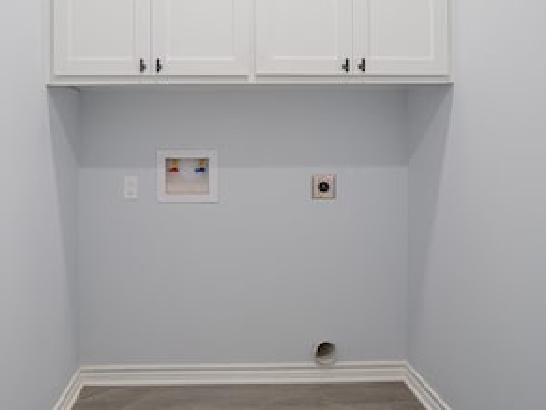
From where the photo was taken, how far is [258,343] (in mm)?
2380

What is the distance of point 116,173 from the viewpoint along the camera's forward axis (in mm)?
2197

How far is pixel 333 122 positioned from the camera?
2.29m

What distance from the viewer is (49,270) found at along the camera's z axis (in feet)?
5.94

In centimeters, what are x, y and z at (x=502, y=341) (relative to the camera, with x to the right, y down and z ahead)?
(76, 44, 170)

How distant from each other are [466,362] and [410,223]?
68cm

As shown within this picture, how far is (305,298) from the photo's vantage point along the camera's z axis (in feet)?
7.84

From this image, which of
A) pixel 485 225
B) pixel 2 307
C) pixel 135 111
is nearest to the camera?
pixel 2 307

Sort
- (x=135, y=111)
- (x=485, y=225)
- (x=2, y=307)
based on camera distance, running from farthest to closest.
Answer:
(x=135, y=111) > (x=485, y=225) > (x=2, y=307)

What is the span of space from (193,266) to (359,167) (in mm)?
990

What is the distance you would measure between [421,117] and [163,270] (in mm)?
1477

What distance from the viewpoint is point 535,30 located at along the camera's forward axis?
139cm

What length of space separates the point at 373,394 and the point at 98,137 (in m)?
1.83

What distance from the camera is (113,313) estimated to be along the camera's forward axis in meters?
2.28

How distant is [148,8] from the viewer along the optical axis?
171 centimetres

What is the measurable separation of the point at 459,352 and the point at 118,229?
5.27ft

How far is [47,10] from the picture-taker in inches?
64.7

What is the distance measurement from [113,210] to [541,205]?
1.79 metres

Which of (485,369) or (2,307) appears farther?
(485,369)

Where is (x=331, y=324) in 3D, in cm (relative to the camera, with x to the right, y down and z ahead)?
(27, 57, 241)

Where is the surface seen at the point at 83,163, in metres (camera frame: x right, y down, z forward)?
(-0.98, -0.22, 2.17)

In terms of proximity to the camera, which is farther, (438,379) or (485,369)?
(438,379)

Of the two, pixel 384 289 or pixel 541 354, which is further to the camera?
pixel 384 289
